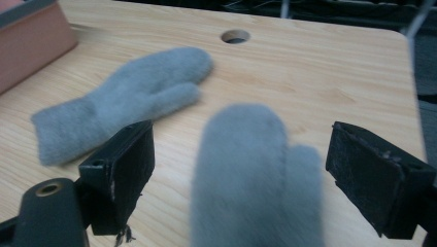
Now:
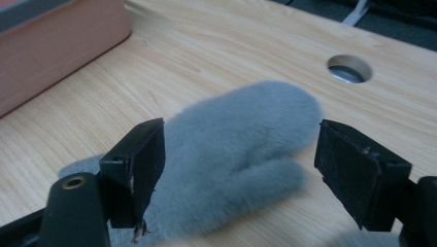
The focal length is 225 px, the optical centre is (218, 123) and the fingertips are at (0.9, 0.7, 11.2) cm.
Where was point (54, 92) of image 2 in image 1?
[19, 87]
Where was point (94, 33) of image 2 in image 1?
[46, 42]
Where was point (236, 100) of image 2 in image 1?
[150, 58]
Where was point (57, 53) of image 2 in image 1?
[17, 57]
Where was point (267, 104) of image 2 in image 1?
[172, 57]
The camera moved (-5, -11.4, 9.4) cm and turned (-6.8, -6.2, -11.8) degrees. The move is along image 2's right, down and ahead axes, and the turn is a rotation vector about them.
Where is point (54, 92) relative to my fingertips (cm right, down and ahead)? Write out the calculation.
Same point in image 1: (19, 87)
Lens distortion: small
Corrected for the turn = (19, 87) rotated by (6.8, 6.2, 11.8) degrees = (66, 27)
Shift in y = 27 - 92 = -65 px
Pixels from centre = 27 - 123 = -96 px
Depth = (focal length * move down - pixels from centre * move ahead) / shift = (225 * (-11.4) - (-96) * 9.4) / (-65) = (-2565 - (-902.4)) / (-65) = -1662.6 / (-65) = 25.6 cm
Right of the camera ~ -18.9 cm
Down from the camera ~ -3.6 cm
From the fingertips = (right, down, depth) - fingertips = (-18.9, -3.6, 25.6) - (0.9, 0.7, 11.2) = (-19.8, -4.3, 14.4) cm
Would closing now pinch that exact spot? no
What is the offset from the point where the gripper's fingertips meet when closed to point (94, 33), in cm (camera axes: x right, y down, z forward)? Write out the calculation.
Same point in image 1: (46, 42)
Lens distortion: small
Corrected for the turn = (46, 42) rotated by (6.8, 6.2, 11.8) degrees = (95, -14)
Shift in y = -14 - 33 = -47 px
Pixels from centre = -14 - 123 = -137 px
Depth = (focal length * move down - pixels from centre * move ahead) / shift = (225 * (-11.4) - (-137) * 9.4) / (-47) = (-2565 - (-1287.8)) / (-47) = -1277.2 / (-47) = 27.2 cm
Right of the camera ~ -15.1 cm
Down from the camera ~ -11.0 cm
From the fingertips = (right, down, depth) - fingertips = (-15.1, -11.0, 27.2) - (0.9, 0.7, 11.2) = (-16.0, -11.7, 16.0) cm
Would closing now pinch that exact spot? no
